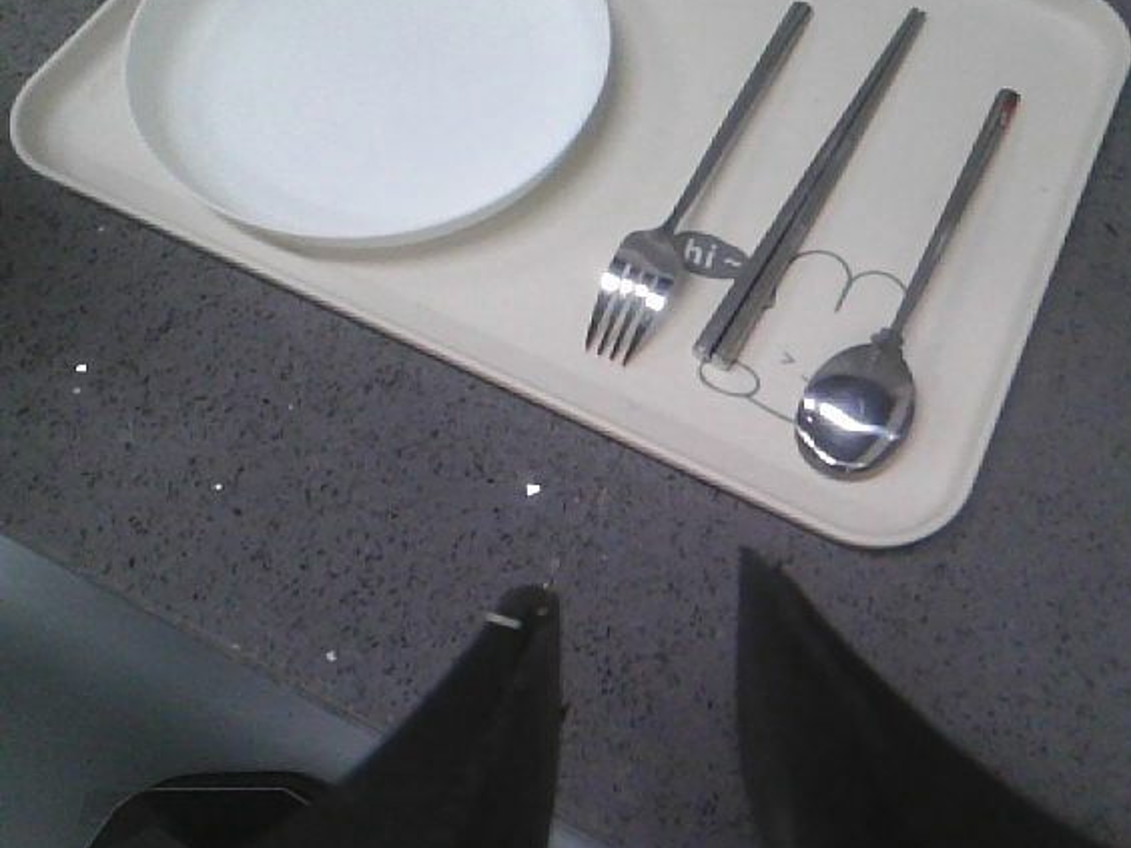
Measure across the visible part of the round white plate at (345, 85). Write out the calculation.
Actual size ≈ 17.7 cm
Opposite edges: (127, 85), (602, 85)
Apparent size = 602 − 127 = 475 px
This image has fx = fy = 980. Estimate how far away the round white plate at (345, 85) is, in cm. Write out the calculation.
Depth = focal length × actual size ÷ apparent size = 980 × 17.7 ÷ 475 = 36.5 cm
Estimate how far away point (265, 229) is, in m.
0.348
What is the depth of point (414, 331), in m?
0.344
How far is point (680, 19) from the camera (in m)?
0.408
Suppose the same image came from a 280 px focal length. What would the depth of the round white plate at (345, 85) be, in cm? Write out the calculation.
Depth = focal length × actual size ÷ apparent size = 280 × 17.7 ÷ 475 = 10.4 cm
